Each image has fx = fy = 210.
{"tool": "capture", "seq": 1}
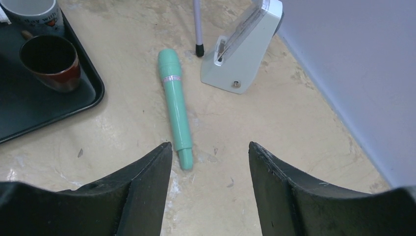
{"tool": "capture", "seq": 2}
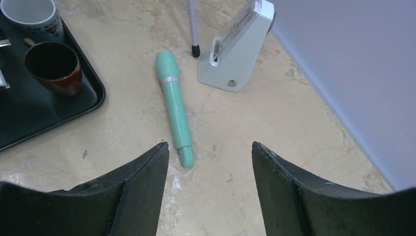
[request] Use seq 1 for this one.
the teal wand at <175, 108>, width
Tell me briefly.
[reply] The teal wand at <175, 108> is approximately 3.4 centimeters in width.
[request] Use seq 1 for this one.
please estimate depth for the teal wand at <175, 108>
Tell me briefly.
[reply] Seen from the camera, the teal wand at <175, 108> lies at a depth of 39.5 centimeters.
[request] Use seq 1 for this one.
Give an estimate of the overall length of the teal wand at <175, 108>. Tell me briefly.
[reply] In real life, the teal wand at <175, 108> is about 23.1 centimeters long.
